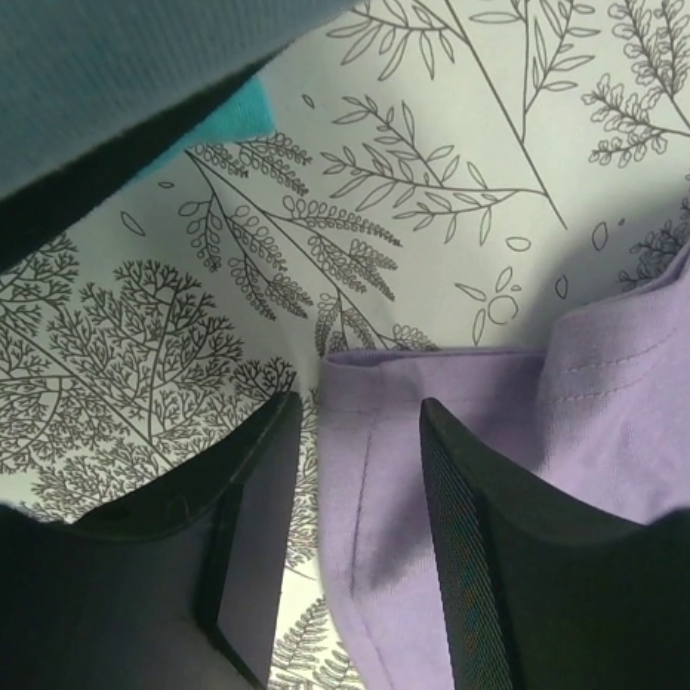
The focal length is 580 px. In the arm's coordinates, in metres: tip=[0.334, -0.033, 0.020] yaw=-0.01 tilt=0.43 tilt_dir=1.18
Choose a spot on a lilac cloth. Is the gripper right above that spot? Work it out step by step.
Lilac cloth: pixel (689, 390)
Spot straight below the gripper: (351, 397)
Offset right in the image ≈ 0.097 m
Offset up in the image ≈ -0.004 m
Image right, in the arm's axes = (cos(yaw), sin(yaw)) = (cos(-0.01), sin(-0.01)) = (1.000, -0.010)
Image up, in the arm's axes = (-sin(yaw), cos(yaw)) = (0.010, 1.000)
Move = offset right × image right + offset up × image up = 0.097 × (1.000, -0.010) + (-0.004) × (0.010, 1.000) = (0.097, -0.005) m
New position = tip + move = (0.334, -0.033) + (0.097, -0.005) = (0.431, -0.038) m
Distance to move = √(0.097² + (-0.005)²) = 0.097 m
Lined up (within 0.02 m)? 0.097 ≥ 0.02, so no
